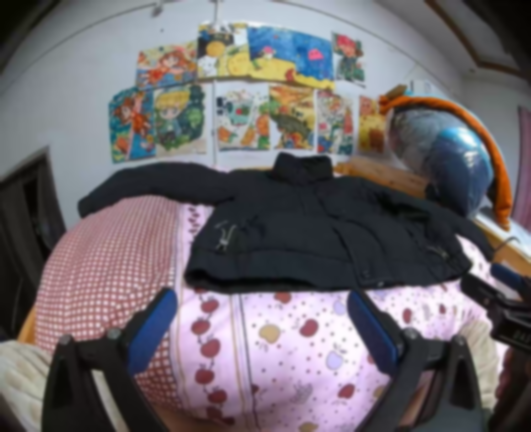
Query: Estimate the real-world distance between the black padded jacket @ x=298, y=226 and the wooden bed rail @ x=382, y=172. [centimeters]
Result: Around 82.7 cm
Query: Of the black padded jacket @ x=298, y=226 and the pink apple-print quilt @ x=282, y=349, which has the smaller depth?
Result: The pink apple-print quilt
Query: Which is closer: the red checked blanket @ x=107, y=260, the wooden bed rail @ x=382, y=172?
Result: The red checked blanket
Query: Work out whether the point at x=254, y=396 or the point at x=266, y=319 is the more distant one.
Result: The point at x=266, y=319
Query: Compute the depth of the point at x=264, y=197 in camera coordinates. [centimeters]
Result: Around 58.6 cm
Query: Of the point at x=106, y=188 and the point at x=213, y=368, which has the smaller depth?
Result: The point at x=213, y=368
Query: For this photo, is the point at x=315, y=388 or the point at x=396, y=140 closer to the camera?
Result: The point at x=315, y=388
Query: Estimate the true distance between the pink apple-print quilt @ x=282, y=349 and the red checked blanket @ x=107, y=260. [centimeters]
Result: Around 26.3 cm
